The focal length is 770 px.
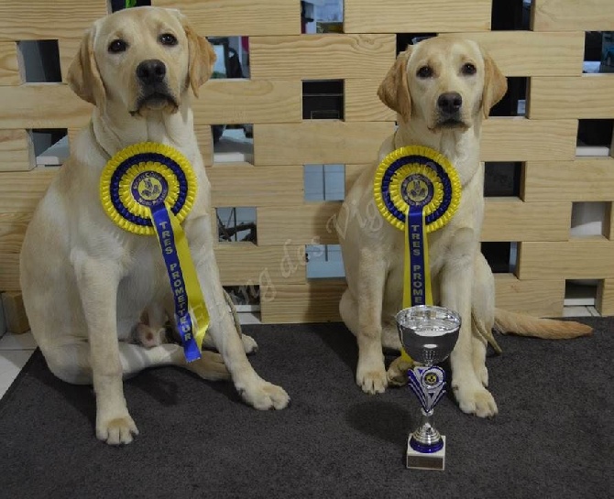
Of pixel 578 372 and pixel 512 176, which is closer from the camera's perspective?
pixel 578 372

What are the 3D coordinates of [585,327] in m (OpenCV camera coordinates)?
(1.08, 0.30, 2.99)

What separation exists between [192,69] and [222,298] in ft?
2.56

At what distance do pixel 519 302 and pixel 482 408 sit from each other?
88 cm

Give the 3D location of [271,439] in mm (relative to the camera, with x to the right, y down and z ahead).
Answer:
(-110, 594, 2396)

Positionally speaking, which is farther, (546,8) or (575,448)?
(546,8)

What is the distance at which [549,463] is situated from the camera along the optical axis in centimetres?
223

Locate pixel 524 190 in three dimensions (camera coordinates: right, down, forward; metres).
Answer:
(0.87, -0.24, 3.09)

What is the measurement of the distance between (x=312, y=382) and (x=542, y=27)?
1.57m

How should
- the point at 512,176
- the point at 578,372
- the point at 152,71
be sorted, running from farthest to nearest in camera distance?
the point at 512,176 > the point at 578,372 > the point at 152,71

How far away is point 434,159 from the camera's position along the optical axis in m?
2.52

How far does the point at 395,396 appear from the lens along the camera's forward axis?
2.61 m

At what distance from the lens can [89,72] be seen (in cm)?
230

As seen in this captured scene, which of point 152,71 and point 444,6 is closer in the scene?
point 152,71

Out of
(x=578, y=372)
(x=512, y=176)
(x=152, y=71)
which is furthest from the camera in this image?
(x=512, y=176)

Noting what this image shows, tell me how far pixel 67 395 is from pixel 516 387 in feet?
5.15

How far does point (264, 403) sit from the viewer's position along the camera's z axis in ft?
8.39

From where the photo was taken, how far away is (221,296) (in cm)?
265

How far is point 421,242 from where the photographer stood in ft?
8.29

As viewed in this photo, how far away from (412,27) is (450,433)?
4.90ft

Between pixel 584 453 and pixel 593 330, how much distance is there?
2.97 ft

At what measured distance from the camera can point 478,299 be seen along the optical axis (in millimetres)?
2695

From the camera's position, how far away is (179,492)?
2154 millimetres
